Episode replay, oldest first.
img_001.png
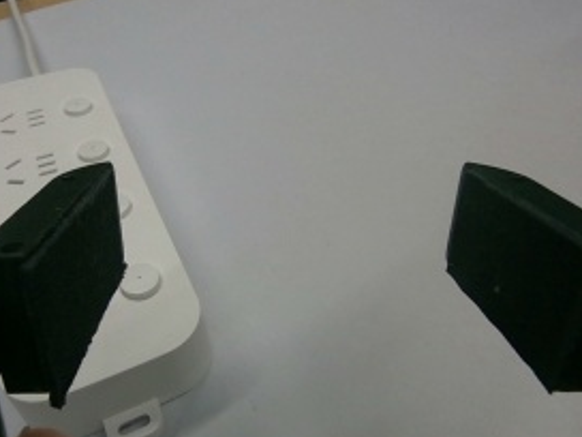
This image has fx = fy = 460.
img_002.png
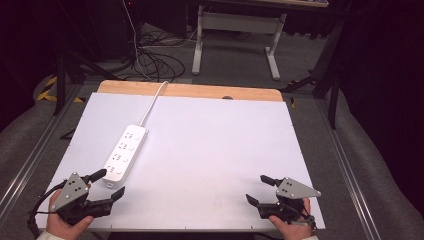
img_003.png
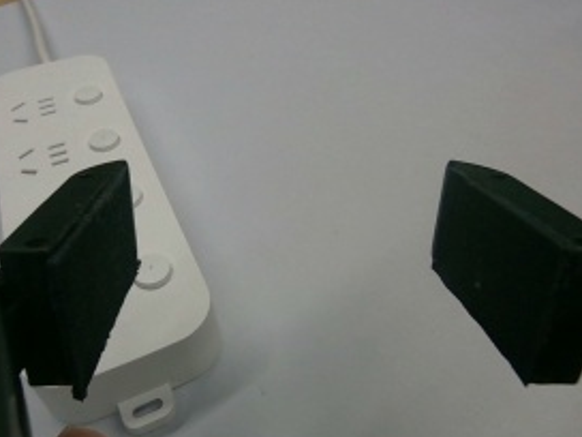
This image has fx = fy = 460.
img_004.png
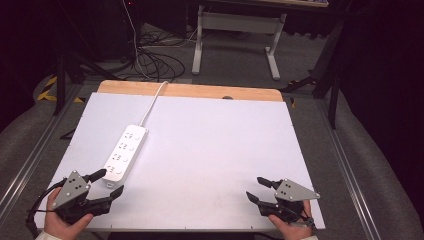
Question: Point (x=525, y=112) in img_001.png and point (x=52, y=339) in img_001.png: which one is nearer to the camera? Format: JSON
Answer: {"result": "point (x=52, y=339) in img_001.png"}

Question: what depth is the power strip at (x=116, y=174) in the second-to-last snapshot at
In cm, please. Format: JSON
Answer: {"result_cm": 9.8}

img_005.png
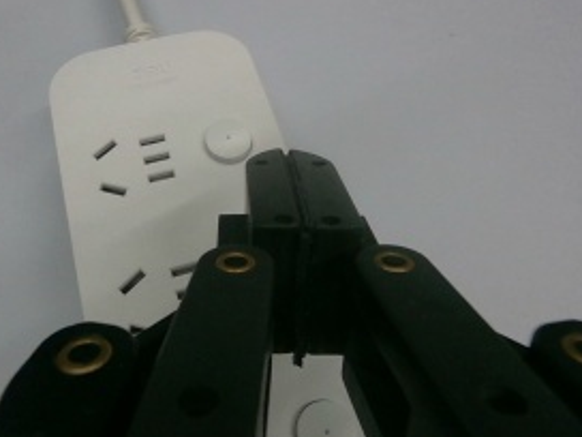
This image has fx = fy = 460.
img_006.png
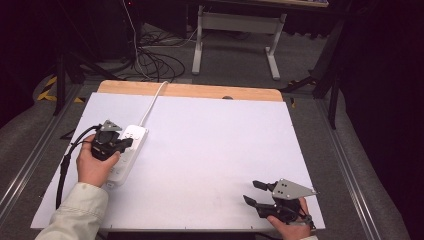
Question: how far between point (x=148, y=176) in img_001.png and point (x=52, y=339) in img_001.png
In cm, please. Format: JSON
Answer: {"result_cm": 18.6}

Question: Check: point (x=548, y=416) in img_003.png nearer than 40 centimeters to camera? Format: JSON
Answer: {"result": true}

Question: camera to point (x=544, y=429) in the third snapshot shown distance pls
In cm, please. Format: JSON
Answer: {"result_cm": 16.4}

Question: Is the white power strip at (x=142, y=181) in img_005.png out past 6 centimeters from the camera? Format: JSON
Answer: {"result": true}

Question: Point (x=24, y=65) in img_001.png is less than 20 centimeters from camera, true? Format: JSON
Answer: {"result": false}

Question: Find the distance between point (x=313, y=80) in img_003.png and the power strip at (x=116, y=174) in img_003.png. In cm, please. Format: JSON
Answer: {"result_cm": 24.0}

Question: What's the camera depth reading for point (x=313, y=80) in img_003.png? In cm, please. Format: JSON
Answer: {"result_cm": 31.6}

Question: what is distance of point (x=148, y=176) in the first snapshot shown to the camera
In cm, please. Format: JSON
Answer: {"result_cm": 25.0}

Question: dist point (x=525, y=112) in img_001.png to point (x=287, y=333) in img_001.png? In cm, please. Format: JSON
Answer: {"result_cm": 22.7}

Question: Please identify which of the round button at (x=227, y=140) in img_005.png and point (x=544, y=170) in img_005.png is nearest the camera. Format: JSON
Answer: {"result": "round button at (x=227, y=140) in img_005.png"}

